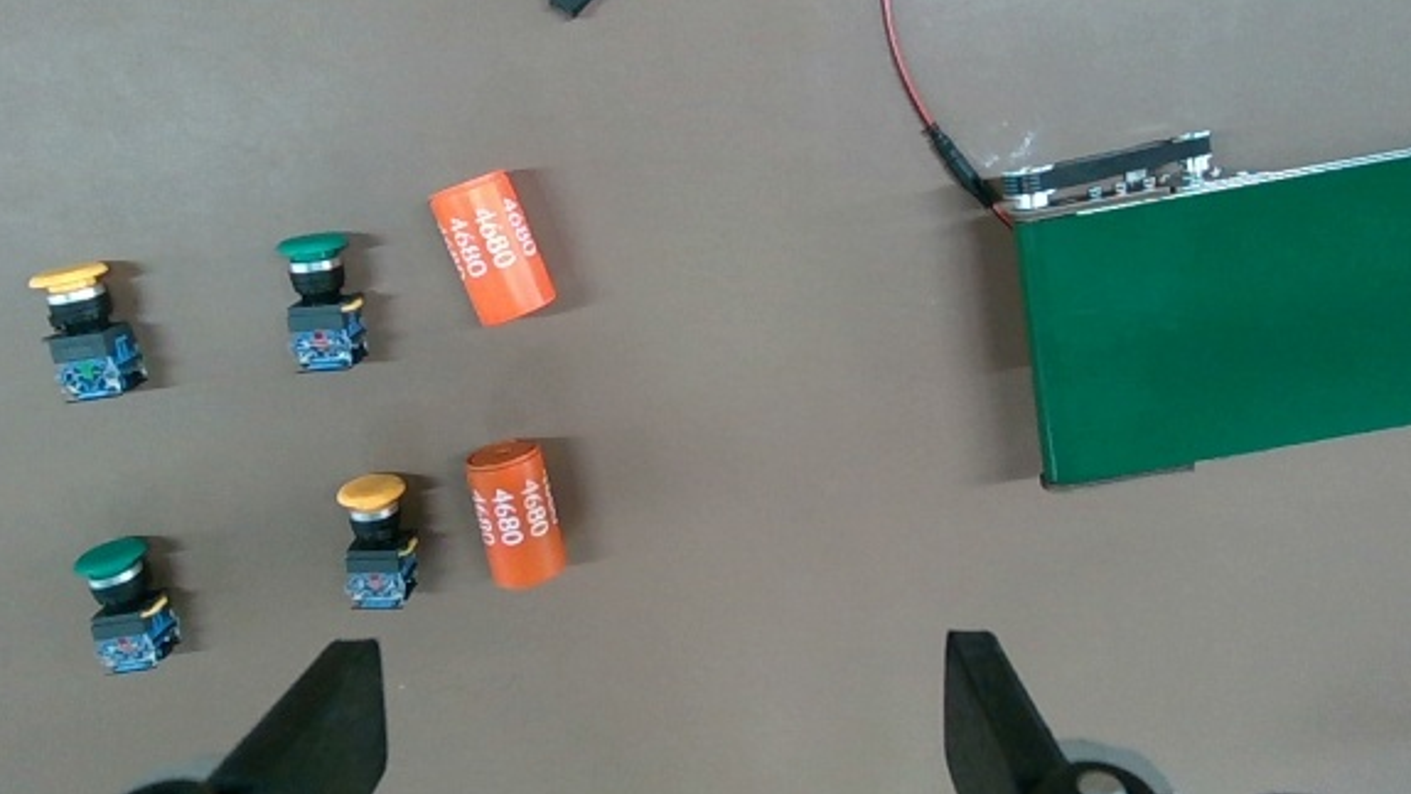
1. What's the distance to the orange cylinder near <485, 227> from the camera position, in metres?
Somewhere near 0.529 metres.
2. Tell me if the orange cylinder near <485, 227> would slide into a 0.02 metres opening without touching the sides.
no
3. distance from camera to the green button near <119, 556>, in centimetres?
The depth is 58.6 centimetres.
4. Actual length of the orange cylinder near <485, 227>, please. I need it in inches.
3.1 inches.
